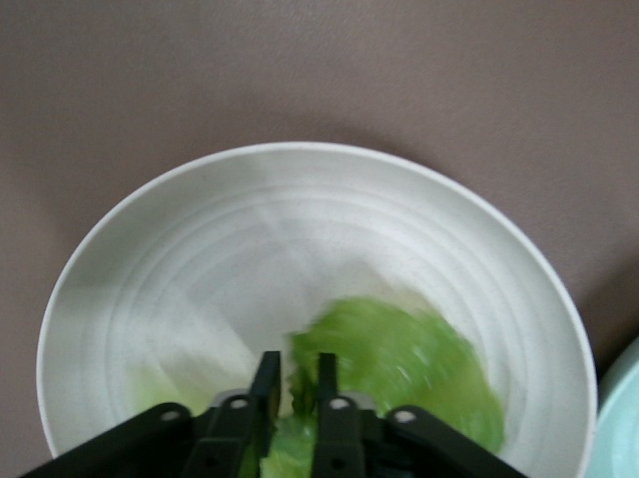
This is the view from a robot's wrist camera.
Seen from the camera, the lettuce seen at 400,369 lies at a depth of 156 mm.
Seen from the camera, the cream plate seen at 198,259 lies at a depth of 163 mm.
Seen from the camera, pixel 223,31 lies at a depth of 154 mm.
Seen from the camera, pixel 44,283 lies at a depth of 185 mm.
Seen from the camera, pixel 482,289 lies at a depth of 150 mm.
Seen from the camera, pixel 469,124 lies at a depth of 154 mm.
